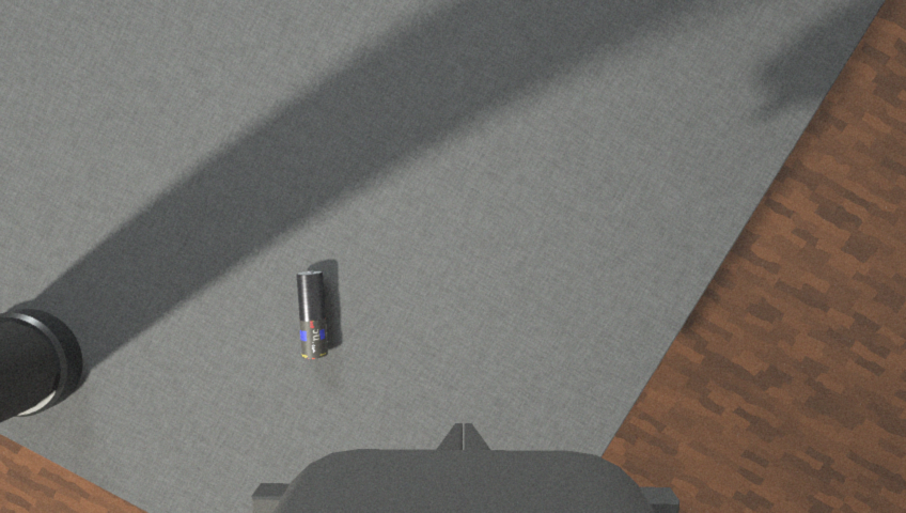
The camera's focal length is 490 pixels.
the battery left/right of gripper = Left
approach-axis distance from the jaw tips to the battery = 233 mm
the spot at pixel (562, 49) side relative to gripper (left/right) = Right
